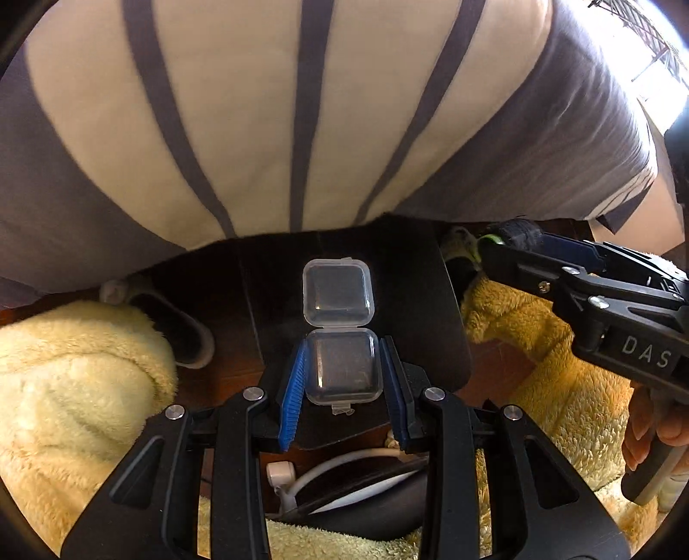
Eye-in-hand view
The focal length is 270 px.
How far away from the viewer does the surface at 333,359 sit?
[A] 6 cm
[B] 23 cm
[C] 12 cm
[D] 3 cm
[C] 12 cm
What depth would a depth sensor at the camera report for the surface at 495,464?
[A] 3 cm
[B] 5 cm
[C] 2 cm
[B] 5 cm
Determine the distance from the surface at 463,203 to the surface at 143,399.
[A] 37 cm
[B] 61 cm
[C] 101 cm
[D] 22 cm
[A] 37 cm
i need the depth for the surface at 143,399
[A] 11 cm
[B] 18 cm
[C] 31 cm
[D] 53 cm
[B] 18 cm
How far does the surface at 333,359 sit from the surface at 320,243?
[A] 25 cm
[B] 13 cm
[B] 13 cm
